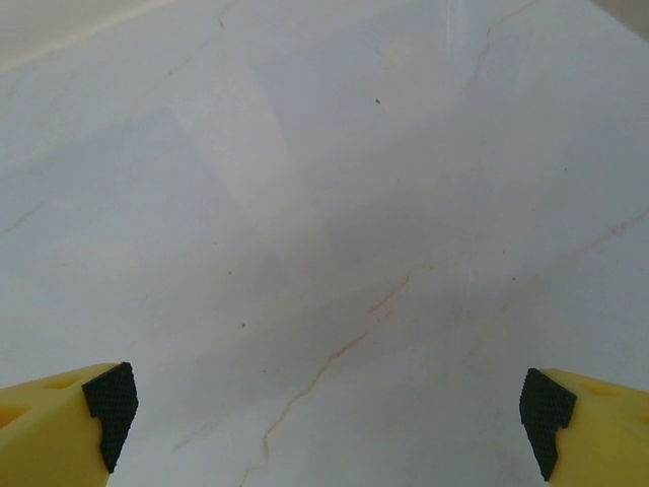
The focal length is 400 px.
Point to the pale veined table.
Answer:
(335,203)

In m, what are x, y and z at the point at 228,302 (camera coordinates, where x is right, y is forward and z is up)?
(-0.050, 0.212, -0.032)

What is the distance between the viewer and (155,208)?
10.19 inches

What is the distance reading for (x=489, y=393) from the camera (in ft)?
0.534

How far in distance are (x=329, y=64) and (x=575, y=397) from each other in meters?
0.272

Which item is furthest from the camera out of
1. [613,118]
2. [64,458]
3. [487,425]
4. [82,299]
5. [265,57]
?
[265,57]

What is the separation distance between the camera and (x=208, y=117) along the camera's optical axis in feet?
0.960

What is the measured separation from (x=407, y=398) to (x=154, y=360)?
0.128m

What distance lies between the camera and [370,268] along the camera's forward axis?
20.3cm

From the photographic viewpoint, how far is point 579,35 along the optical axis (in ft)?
0.818

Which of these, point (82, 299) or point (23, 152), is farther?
point (23, 152)

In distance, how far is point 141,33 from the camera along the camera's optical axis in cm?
37.8

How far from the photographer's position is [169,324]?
214mm

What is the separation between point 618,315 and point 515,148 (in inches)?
3.91

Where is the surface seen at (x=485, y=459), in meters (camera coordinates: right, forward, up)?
(0.063, 0.152, -0.083)

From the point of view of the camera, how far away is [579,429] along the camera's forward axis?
0.075 metres

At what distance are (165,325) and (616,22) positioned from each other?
326 millimetres

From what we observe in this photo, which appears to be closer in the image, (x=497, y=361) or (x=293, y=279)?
(x=497, y=361)
